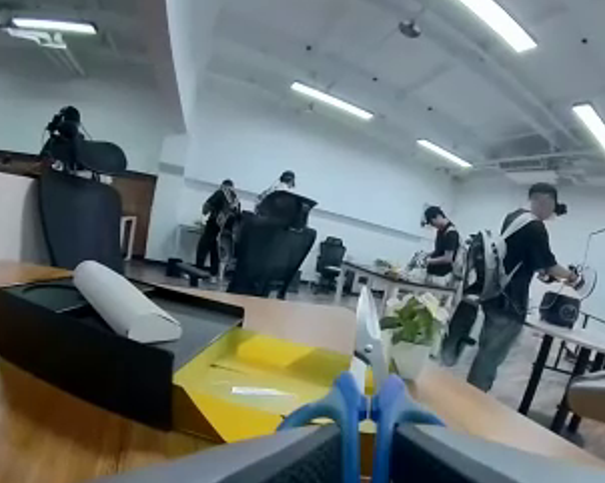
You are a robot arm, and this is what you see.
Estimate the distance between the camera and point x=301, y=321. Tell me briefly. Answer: Depth: 0.70 m.
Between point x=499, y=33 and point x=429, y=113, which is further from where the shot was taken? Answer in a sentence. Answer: Point x=429, y=113 is further away.
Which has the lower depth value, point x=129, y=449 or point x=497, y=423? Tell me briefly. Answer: Looks like point x=129, y=449.
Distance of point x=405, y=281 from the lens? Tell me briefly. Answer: 2.58 m or so.
